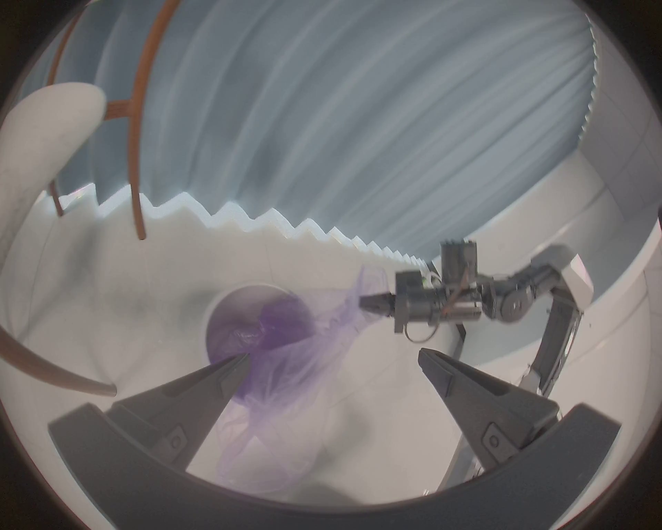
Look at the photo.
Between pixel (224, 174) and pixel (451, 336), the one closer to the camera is pixel (224, 174).
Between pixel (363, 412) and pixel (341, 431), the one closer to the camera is pixel (341, 431).
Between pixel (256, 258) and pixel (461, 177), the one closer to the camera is pixel (256, 258).
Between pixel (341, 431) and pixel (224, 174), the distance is 35.2 inches.
